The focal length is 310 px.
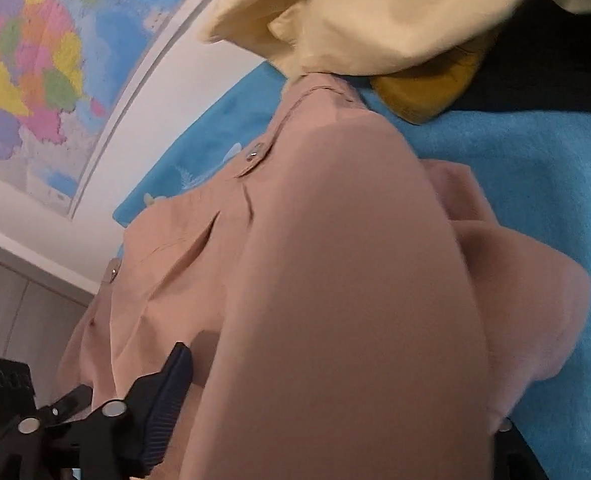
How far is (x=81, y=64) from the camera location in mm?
290

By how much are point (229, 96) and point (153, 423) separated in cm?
31.4

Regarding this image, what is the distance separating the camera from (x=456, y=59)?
10.7 centimetres

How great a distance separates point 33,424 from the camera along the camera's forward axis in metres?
0.056

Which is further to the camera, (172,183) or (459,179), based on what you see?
(172,183)

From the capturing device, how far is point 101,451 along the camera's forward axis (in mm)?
52

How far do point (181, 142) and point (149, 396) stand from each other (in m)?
0.378

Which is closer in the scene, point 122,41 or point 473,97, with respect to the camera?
point 473,97

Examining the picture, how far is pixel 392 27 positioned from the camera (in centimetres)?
10.4

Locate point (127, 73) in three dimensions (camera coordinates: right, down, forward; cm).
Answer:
(-20.2, -21.9, 30.9)

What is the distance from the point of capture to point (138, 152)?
1.478ft

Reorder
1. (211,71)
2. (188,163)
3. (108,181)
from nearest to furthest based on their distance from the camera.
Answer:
(211,71)
(188,163)
(108,181)

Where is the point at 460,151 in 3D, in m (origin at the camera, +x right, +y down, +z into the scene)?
(0.081, -0.045, 0.133)

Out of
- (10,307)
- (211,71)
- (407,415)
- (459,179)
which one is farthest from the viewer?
(10,307)

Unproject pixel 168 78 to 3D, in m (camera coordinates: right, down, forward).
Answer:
(-0.146, -0.200, 0.314)

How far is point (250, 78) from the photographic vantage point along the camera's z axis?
0.279 meters

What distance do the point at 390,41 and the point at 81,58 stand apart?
0.390 metres

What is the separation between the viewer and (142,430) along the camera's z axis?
6.5cm

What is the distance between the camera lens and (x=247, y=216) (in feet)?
0.538

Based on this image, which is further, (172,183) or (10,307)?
(10,307)

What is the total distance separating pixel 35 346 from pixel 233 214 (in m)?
1.515

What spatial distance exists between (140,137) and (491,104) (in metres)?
0.456

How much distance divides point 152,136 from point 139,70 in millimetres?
127
